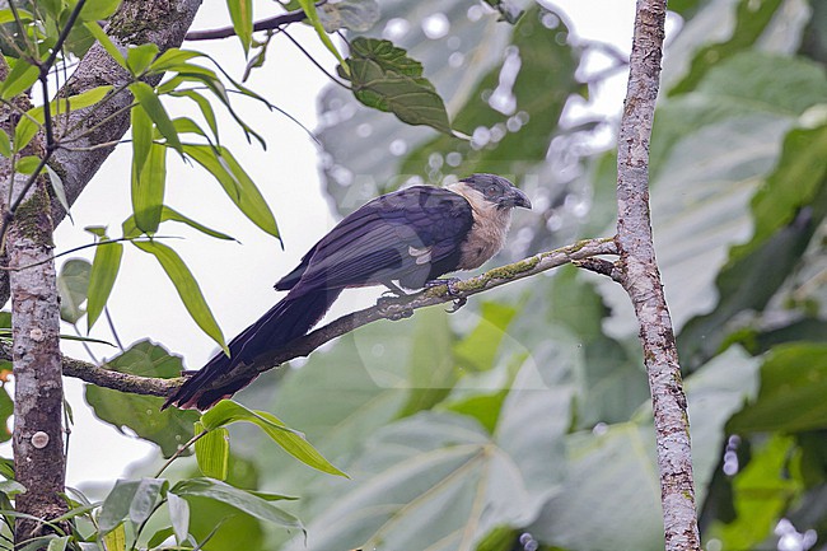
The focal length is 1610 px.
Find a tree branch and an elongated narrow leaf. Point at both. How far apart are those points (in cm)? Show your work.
Tree branch: at (356, 320), depth ≈ 155.5 cm
Elongated narrow leaf: at (270, 430), depth ≈ 152.0 cm
Offset in the image plane ≈ 13.1 cm
Depth offset = 155.5 - 152.0 = 3.5 cm
Distance = sqrt(offset in the image plane^2 + depth offset^2) = sqrt(13.1^2 + 3.5^2) = 13.6 cm
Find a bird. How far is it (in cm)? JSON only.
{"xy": [367, 260], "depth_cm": 161.5}
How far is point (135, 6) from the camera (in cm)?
168.2
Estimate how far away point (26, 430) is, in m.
1.49
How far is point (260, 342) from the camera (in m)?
1.58
